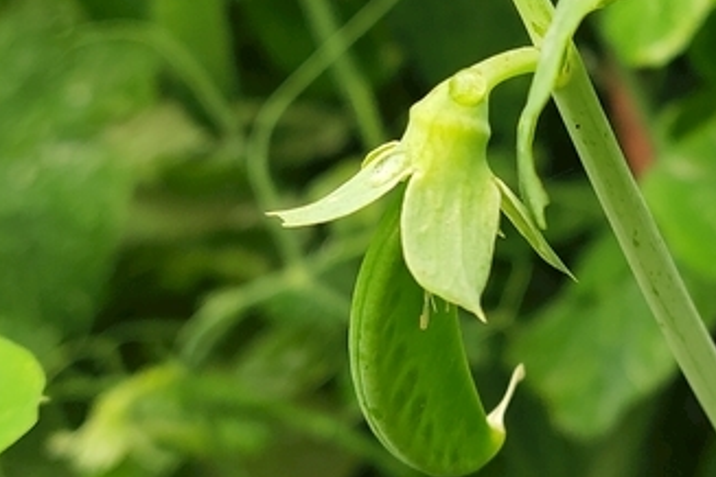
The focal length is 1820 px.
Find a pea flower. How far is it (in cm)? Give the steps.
Location: (443, 187)
Edges: (417, 281), (491, 55)
Apparent span = sqrt((491 - 417)^2 + (281 - 55)^2) = 238 px
Actual span: about 1.6 cm
Distance = focal length * actual span / apparent span = 1820 * 1.6 / 238 = 12.2 cm
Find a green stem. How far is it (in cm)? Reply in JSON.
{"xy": [655, 254], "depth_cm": 14.1}
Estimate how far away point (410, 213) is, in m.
0.125
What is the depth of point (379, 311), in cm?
12.7
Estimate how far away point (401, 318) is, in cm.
12.9
